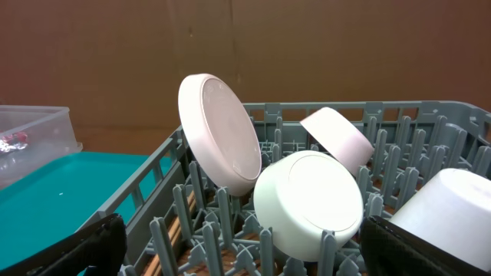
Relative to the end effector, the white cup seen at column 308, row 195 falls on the right.
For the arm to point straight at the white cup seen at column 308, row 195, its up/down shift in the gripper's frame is 0.088 m down.
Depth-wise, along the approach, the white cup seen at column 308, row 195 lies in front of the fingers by 0.133 m.
